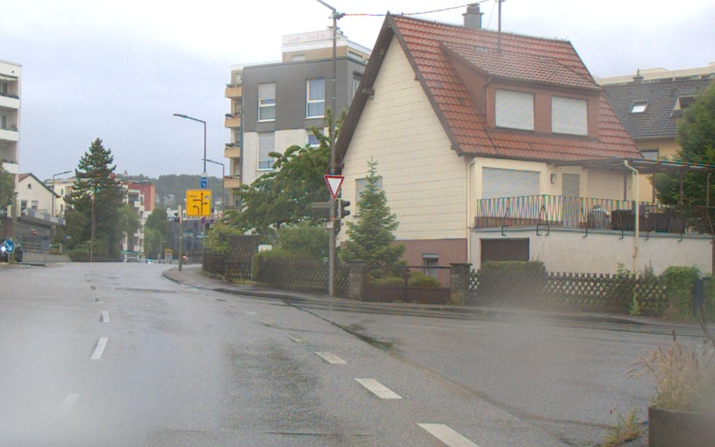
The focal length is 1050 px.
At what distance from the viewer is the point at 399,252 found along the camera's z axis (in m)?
32.2

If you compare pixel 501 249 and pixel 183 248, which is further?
pixel 183 248

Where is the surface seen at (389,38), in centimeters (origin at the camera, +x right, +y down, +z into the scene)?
(109, -614, 3673)

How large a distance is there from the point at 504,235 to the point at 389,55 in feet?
27.5

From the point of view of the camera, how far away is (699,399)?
763 centimetres

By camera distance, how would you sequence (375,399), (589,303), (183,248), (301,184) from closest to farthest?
(375,399), (589,303), (301,184), (183,248)

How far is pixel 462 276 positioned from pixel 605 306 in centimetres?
413

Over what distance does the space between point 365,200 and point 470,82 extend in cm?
573

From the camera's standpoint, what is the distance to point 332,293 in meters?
31.7

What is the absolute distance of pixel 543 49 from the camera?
130ft

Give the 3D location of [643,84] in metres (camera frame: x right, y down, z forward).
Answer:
(15.94, -7.39, 60.32)

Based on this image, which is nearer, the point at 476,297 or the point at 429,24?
the point at 476,297

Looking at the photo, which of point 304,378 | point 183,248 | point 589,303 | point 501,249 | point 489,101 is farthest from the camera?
point 183,248

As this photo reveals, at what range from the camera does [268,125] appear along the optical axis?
6446cm

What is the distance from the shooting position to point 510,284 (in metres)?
29.1

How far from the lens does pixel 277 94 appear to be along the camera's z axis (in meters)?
64.1

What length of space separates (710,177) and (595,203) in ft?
26.5

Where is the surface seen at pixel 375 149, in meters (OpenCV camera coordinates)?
(0.63, -2.51, 37.52)

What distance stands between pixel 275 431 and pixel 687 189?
35.9 m

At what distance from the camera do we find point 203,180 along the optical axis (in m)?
62.1

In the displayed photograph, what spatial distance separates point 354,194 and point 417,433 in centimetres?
2980

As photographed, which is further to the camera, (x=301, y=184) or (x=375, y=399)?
(x=301, y=184)

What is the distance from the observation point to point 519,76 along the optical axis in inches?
1378
